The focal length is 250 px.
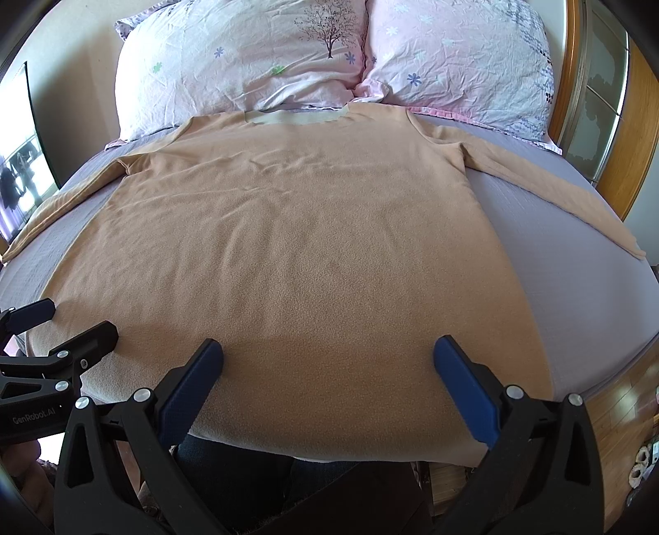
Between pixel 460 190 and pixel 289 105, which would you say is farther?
pixel 289 105

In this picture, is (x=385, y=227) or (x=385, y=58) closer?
(x=385, y=227)

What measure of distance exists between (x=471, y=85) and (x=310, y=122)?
0.293m

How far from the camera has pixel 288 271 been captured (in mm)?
141

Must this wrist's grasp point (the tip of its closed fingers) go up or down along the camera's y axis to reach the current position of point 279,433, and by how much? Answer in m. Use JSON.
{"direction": "down", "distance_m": 0.033}

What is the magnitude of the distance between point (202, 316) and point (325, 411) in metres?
0.079

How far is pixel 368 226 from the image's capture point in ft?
0.539

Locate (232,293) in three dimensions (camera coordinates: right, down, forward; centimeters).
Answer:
(-5.2, 1.5, 13.1)

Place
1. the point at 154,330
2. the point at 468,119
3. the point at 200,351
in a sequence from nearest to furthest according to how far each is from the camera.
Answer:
1. the point at 200,351
2. the point at 154,330
3. the point at 468,119

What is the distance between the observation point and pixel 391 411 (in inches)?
3.65

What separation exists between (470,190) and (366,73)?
31.5 centimetres

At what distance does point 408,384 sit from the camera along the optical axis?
100 mm

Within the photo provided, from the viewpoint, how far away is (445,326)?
0.118m

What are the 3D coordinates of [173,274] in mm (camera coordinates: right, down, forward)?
(-97, 5, 138)

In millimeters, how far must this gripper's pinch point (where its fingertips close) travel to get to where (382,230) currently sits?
77

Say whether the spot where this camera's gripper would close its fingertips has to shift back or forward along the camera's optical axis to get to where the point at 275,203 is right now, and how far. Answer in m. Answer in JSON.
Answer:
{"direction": "forward", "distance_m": 0.051}

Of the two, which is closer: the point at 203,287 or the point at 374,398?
the point at 374,398

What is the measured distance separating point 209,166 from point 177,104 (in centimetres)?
24.7

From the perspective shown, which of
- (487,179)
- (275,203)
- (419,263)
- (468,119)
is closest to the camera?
(419,263)

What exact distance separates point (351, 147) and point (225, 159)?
132mm

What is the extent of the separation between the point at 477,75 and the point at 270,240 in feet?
1.448

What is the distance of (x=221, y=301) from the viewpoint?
127 millimetres

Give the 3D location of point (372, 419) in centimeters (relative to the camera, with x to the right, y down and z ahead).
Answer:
(1.8, 6.4, 9.1)

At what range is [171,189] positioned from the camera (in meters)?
0.199

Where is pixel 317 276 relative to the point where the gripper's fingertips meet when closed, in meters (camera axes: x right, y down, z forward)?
(-0.007, -0.031, 0.010)

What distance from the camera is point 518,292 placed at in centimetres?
12.8

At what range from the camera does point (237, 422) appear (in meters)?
0.089
